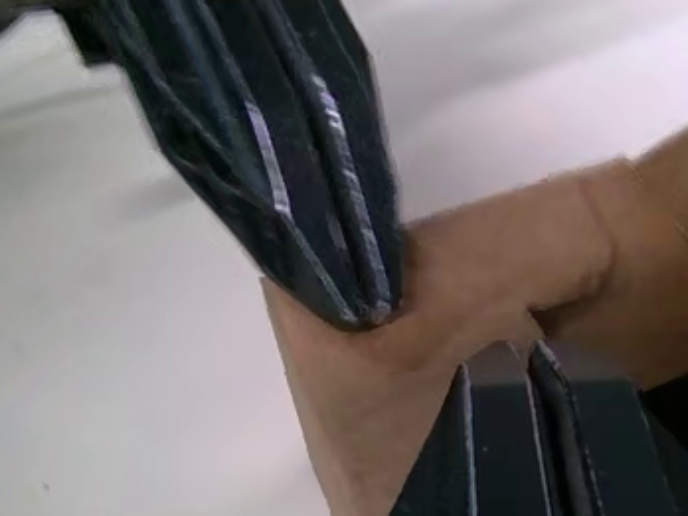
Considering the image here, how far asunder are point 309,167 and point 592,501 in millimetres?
64

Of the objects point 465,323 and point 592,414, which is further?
point 465,323

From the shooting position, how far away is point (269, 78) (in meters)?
0.115

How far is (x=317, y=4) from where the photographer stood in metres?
0.124

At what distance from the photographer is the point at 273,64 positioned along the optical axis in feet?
0.381

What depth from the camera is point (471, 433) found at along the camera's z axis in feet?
0.239

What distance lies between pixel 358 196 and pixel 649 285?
4.7 centimetres

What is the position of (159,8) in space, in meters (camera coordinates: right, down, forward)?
(-0.026, -0.035, 0.118)

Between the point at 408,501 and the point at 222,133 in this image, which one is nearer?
the point at 408,501

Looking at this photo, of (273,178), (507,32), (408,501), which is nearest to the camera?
(408,501)

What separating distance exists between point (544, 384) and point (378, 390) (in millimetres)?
27

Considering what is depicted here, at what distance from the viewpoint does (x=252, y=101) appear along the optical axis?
0.113 m

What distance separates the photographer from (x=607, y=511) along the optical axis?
61 mm

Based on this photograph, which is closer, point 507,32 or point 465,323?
point 465,323

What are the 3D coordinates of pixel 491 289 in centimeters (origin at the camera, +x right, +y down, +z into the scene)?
(2.2, 0.5, 11.4)

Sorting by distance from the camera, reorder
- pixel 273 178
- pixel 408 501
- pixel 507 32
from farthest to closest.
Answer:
pixel 507 32, pixel 273 178, pixel 408 501

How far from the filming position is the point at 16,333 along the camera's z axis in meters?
0.190

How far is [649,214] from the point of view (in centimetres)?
12.2

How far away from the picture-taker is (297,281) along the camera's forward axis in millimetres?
110

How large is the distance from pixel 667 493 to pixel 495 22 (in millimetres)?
205

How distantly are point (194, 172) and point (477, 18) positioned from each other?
160mm

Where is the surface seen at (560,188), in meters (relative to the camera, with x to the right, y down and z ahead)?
(0.036, -0.011, 0.125)
